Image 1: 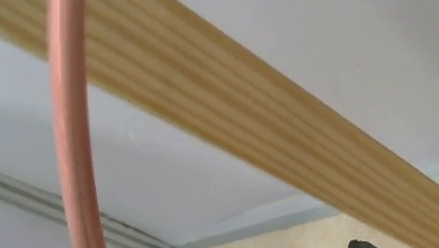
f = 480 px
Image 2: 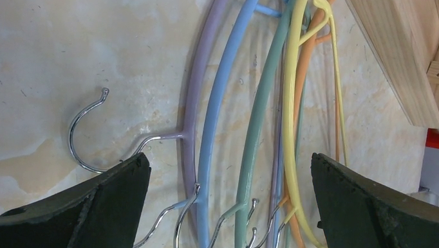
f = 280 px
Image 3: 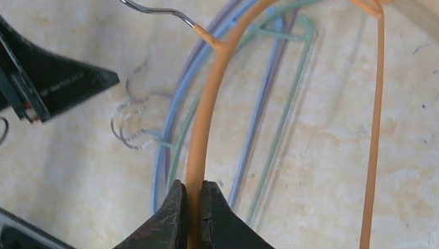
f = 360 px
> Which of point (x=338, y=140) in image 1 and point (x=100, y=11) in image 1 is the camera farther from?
Point (x=338, y=140) in image 1.
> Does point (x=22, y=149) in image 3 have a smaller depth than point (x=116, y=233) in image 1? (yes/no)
Yes.
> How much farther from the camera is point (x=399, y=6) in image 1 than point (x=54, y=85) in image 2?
24.0 cm.
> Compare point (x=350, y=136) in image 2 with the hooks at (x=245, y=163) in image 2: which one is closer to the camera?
The hooks at (x=245, y=163) in image 2.
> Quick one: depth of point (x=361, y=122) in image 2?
41.9 cm.
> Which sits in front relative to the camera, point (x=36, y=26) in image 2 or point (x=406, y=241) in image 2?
Point (x=406, y=241) in image 2.
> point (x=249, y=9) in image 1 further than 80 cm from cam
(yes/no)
No.
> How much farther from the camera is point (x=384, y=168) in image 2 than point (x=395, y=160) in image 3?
14.7 cm.
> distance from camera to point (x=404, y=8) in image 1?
40.7 cm.
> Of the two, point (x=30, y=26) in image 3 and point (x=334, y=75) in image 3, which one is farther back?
Point (x=30, y=26) in image 3.
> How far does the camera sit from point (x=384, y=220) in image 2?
7.7 cm.
